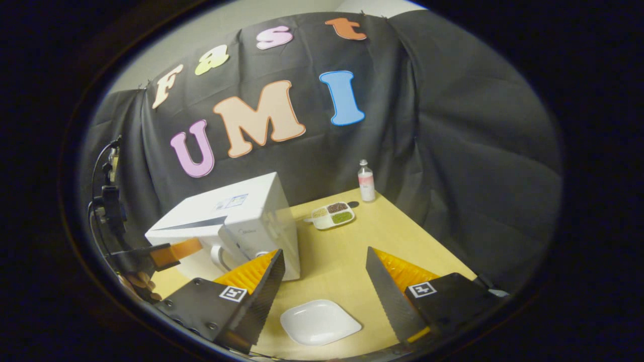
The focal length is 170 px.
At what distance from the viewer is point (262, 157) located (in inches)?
25.93

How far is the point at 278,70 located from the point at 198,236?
28.72 inches

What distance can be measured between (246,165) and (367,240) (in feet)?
1.959

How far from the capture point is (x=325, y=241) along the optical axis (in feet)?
1.600

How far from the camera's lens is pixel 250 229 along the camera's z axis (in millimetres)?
258

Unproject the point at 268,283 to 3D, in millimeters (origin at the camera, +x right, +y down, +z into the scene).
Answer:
(-37, 76, 88)

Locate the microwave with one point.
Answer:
[236, 210]

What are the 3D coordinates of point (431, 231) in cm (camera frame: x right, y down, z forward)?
(71.5, 33.7, 84.2)

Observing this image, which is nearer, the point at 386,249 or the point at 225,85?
the point at 386,249

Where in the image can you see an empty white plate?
[320, 322]

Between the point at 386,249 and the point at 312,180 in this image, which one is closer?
the point at 386,249

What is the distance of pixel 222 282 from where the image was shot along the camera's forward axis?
0.071 m

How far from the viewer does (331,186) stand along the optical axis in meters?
0.766

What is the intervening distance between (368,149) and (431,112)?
0.405 metres

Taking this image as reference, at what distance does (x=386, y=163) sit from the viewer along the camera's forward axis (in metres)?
0.753

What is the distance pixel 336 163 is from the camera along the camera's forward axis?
28.47 inches

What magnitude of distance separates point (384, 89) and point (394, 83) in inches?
3.09

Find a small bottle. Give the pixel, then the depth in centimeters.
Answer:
(365,181), 60.7 centimeters

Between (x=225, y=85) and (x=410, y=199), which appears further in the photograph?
(x=410, y=199)

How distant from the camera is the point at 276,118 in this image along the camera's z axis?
595 mm
